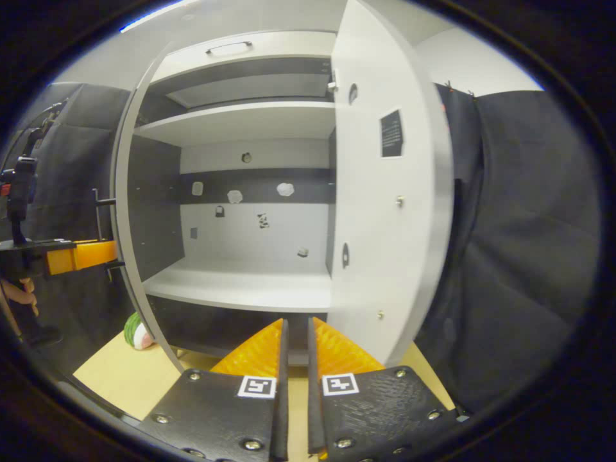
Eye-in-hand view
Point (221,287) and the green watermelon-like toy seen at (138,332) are 0.352m apart.
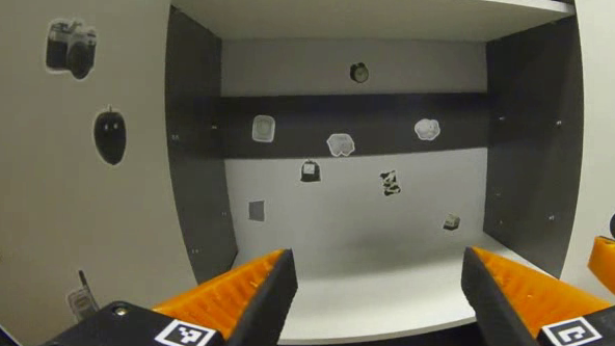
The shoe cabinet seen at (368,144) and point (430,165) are 0.107m apart.
